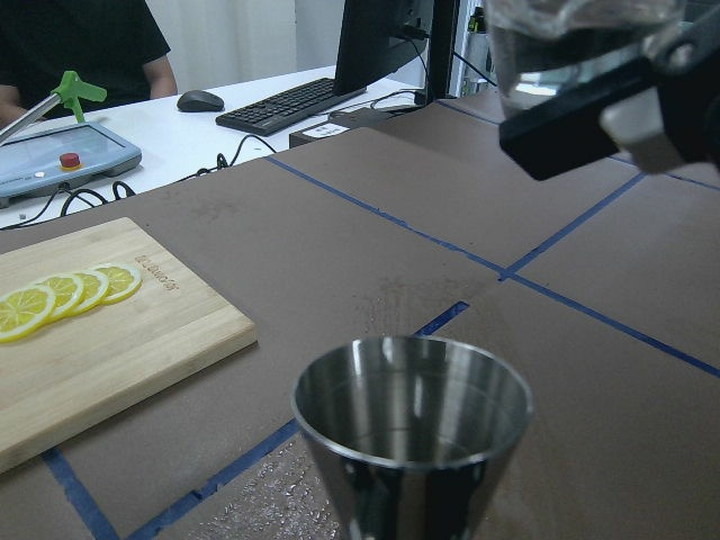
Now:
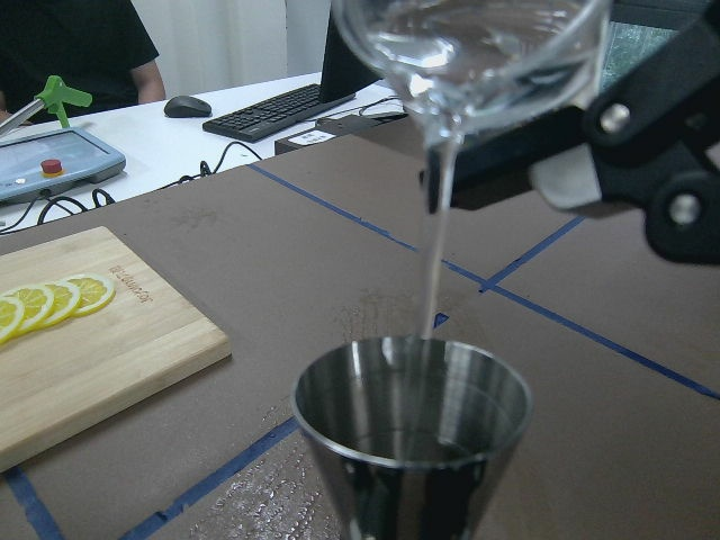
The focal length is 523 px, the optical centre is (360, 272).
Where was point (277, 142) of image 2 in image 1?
[291, 135]
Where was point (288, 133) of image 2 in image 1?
[301, 126]
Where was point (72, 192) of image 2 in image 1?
[92, 185]
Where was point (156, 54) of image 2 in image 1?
[168, 49]
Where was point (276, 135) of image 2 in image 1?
[289, 128]
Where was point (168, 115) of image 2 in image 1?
[181, 109]
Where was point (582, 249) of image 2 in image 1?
[599, 238]
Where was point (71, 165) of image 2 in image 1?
[88, 159]
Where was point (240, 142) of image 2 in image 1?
[254, 135]
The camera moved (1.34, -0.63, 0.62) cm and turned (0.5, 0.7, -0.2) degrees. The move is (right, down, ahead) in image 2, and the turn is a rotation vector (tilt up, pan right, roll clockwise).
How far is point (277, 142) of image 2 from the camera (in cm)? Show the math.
In image 1: (291, 135)
Lens distortion: small
Without the rotation = (291, 135) rotated by (-0.5, -0.7, 0.2) degrees = (285, 139)
Parallax in x = 285 − 277 = 8 px, too small to triangulate
Depth by eye ≈ 92.2 cm
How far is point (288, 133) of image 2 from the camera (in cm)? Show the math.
In image 1: (301, 126)
Lens distortion: small
Without the rotation = (301, 126) rotated by (-0.5, -0.7, 0.2) degrees = (295, 130)
Parallax in x = 295 − 288 = 7 px, too small to triangulate
Depth by eye ≈ 115.5 cm
